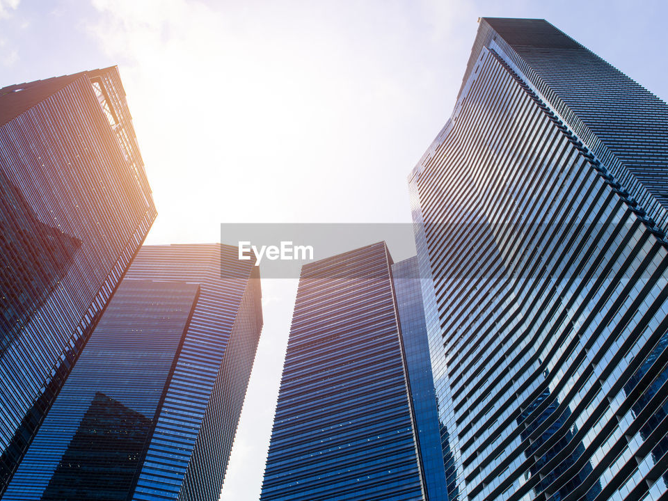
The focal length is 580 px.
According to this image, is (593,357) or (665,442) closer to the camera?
(665,442)

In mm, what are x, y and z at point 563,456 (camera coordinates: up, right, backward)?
(-25014, 27996, -69617)

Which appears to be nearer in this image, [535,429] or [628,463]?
[628,463]

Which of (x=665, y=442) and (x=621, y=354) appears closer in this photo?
(x=665, y=442)

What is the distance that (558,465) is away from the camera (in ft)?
229

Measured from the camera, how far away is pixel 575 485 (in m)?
65.6

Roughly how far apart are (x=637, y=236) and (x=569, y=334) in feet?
55.6

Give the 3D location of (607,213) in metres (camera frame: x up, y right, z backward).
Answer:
(4.67, 34.49, -71.87)

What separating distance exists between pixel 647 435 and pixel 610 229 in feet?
84.8

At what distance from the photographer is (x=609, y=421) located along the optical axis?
6176cm

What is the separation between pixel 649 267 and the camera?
201ft

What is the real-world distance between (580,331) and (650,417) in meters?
17.4

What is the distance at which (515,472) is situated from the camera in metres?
77.2

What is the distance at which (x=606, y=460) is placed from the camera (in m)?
60.9

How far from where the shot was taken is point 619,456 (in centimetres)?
5911

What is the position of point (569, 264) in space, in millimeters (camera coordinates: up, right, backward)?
(-1842, 32165, -77842)

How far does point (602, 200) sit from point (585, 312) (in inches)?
574

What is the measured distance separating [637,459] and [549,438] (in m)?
18.1

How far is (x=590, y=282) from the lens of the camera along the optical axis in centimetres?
7220

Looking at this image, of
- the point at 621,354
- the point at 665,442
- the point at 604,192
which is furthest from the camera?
the point at 604,192

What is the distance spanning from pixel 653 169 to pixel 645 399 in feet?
108

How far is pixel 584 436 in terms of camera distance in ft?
218

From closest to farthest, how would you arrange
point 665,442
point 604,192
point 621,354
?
1. point 665,442
2. point 621,354
3. point 604,192
